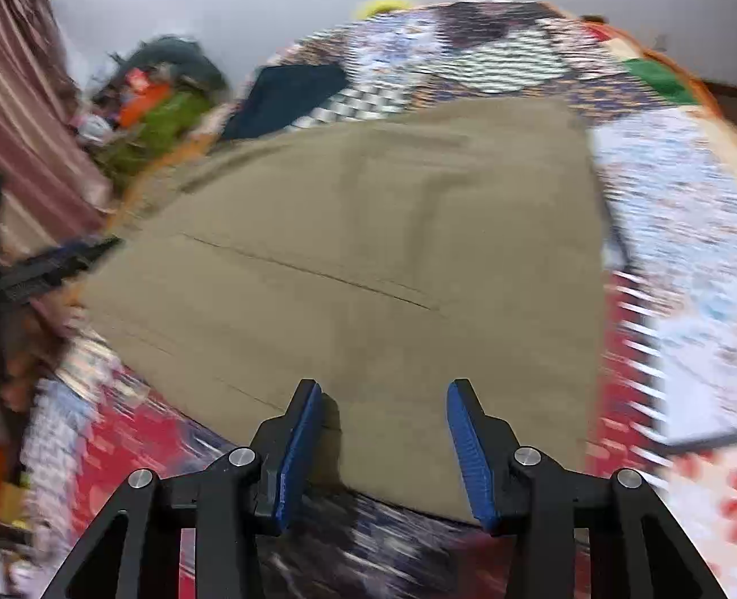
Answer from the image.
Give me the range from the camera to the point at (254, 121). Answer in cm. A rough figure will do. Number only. 50
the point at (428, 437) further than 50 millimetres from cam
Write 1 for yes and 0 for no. 1
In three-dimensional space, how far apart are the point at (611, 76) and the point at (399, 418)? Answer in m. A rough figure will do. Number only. 0.43
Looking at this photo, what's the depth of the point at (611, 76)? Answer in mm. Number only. 271
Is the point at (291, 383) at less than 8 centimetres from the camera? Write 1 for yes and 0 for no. 0
